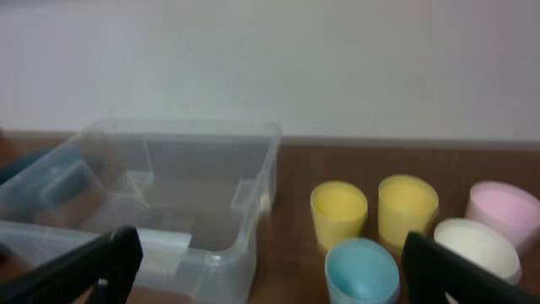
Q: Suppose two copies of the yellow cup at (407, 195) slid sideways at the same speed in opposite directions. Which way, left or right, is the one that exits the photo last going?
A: left
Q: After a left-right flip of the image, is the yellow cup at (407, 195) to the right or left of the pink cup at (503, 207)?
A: right
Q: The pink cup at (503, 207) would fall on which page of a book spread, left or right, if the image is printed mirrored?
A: left
